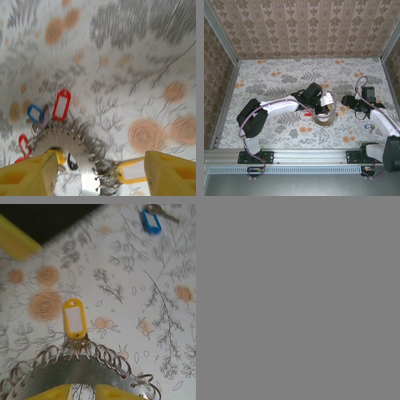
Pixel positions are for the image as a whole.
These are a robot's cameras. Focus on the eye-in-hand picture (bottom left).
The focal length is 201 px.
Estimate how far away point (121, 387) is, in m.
0.189
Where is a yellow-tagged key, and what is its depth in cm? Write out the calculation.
Pixel: (74, 319)
Endpoints: (64, 320), (85, 318)
Size in the image = √((85 - 64)² + (320 - 318)²) = 21 px
Actual size ≈ 2.4 cm
Depth = focal length × actual size / size in the image = 201 × 2.4 / 21 = 23.0 cm
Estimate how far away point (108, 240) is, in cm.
26.8
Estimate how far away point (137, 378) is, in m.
0.198
